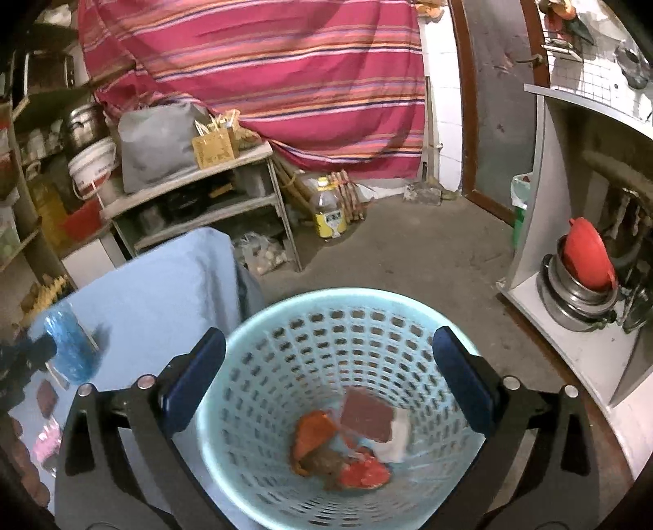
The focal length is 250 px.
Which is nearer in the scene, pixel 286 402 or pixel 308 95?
pixel 286 402

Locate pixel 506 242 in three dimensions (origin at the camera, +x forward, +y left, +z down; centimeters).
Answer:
(106.9, -93.7, -9.1)

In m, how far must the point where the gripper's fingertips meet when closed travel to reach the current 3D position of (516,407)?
0.098

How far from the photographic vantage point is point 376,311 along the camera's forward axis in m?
0.270

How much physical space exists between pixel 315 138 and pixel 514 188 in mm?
976

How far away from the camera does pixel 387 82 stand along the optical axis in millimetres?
1118

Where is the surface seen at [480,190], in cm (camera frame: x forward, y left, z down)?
(133.9, -97.3, -43.8)

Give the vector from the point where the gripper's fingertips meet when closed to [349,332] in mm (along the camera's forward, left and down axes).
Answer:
(167, -27, 51)

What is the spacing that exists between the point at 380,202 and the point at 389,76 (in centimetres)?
80.6

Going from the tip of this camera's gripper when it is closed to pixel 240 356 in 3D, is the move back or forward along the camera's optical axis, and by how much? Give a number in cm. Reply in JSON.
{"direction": "forward", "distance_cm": 10.5}

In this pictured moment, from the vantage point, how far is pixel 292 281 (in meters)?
1.109

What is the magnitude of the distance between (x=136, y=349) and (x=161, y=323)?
56 mm

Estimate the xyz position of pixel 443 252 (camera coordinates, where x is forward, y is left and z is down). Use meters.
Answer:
(1.094, -0.546, -0.032)

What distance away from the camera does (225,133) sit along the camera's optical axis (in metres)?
0.785

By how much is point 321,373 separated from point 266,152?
77.8 centimetres

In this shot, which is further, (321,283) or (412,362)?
(321,283)

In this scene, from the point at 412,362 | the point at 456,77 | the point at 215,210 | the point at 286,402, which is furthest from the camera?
the point at 456,77

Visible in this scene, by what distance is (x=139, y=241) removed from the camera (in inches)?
35.86

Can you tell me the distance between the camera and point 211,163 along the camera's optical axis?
2.723 ft

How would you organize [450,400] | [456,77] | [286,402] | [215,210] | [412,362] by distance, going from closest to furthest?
[450,400] < [412,362] < [286,402] < [215,210] < [456,77]

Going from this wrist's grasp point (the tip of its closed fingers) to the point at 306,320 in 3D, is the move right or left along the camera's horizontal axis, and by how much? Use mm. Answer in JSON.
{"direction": "left", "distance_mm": 24}

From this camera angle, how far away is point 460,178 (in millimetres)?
1456

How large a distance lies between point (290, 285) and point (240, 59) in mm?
1125

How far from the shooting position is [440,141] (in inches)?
56.97

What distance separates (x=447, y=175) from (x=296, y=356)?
1.673m

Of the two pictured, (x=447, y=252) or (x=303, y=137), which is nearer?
(x=447, y=252)

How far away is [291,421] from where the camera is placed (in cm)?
31.7
